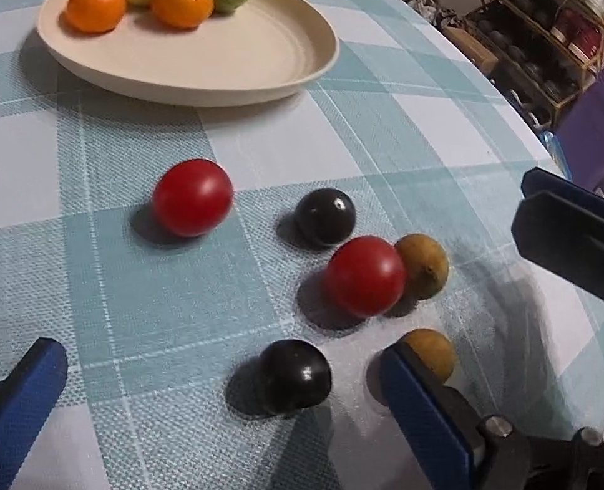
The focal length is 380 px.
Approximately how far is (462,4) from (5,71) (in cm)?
236.5

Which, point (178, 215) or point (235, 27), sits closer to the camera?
point (178, 215)

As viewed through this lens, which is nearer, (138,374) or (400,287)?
(138,374)

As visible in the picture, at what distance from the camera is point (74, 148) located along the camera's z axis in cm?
15.3

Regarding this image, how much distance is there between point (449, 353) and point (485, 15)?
6.409 feet

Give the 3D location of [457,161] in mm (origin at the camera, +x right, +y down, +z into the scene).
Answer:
(111, -56, 252)

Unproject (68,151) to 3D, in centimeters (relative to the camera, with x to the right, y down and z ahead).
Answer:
(-10.7, -4.4, 15.1)

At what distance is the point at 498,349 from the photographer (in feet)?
0.581

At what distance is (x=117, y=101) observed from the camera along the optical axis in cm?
17.7

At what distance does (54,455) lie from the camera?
9.1 cm

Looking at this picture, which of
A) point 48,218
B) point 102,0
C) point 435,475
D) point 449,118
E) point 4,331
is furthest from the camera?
point 449,118

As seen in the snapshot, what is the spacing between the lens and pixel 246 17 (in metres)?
0.261

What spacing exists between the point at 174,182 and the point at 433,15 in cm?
208.4

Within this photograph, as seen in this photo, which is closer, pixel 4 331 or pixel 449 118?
pixel 4 331

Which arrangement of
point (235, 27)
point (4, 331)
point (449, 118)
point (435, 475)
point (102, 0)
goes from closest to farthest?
point (435, 475), point (4, 331), point (102, 0), point (235, 27), point (449, 118)

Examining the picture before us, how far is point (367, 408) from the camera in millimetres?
139

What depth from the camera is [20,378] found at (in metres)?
0.072

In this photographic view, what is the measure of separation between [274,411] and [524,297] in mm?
171

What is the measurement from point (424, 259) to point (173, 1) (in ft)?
0.697

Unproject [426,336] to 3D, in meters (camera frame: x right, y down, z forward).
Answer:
(0.048, 0.034, 0.139)

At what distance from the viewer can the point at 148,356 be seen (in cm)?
12.0

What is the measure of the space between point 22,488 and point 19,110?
180 millimetres

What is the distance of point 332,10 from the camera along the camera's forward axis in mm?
335
